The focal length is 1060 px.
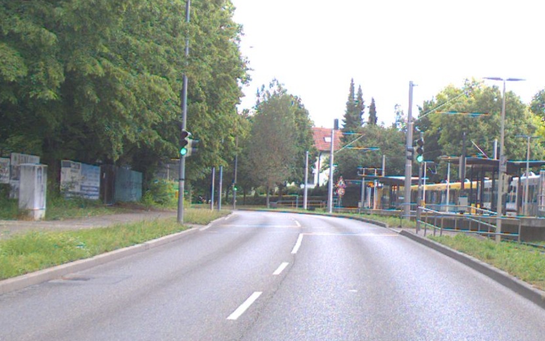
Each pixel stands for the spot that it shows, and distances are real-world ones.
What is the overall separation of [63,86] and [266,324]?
21.9 meters

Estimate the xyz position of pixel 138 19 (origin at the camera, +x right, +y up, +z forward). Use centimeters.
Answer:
(-433, 471, 3579)

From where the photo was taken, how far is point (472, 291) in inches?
594

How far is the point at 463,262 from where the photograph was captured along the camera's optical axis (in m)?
21.0

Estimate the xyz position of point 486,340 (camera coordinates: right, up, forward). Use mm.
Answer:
(2120, -1614, 10380)

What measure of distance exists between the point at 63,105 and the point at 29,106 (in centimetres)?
113

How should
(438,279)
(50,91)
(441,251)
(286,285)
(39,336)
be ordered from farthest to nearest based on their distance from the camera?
(50,91)
(441,251)
(438,279)
(286,285)
(39,336)

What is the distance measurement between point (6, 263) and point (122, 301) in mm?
2680

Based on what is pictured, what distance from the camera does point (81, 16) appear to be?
95.2 ft

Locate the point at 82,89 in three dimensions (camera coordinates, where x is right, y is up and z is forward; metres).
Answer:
(-5.23, 2.15, 30.66)

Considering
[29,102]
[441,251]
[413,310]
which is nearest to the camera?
[413,310]

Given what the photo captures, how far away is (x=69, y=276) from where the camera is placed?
57.3 ft

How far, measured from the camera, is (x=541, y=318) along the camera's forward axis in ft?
39.7

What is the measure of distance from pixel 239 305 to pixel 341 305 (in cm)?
131

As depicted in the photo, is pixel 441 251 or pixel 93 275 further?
pixel 441 251

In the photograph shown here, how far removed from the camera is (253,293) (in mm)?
15030

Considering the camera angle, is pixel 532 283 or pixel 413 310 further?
pixel 532 283

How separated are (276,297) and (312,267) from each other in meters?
5.05

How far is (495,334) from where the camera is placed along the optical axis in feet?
35.8

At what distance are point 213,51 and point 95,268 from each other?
32849mm

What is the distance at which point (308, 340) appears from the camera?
34.7ft

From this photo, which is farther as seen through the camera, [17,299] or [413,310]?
[17,299]

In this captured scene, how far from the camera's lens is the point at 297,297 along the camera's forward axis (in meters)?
14.6
